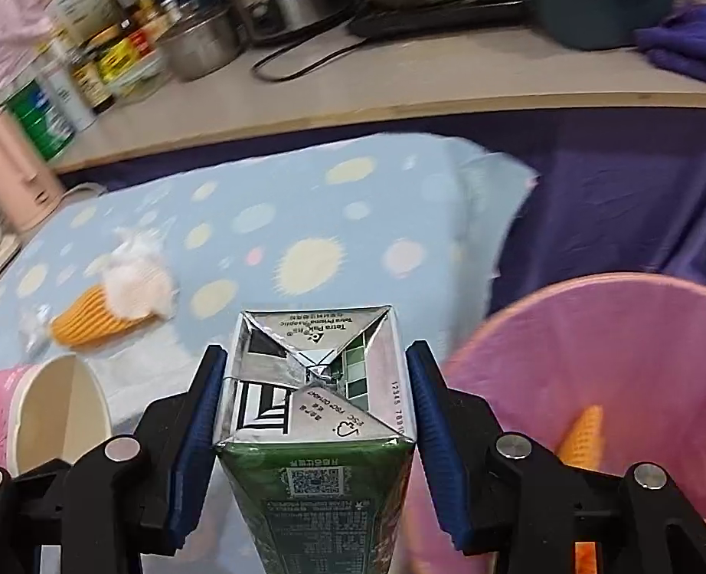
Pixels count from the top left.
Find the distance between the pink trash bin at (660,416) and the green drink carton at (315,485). 32.6 centimetres
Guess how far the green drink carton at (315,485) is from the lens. 9.5 centimetres
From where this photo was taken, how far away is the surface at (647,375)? 29.7 centimetres
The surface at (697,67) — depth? 35.3 centimetres
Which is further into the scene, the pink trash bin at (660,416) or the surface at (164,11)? the surface at (164,11)
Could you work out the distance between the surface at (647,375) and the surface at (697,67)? 32.1 centimetres
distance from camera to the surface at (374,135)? 54.1 centimetres
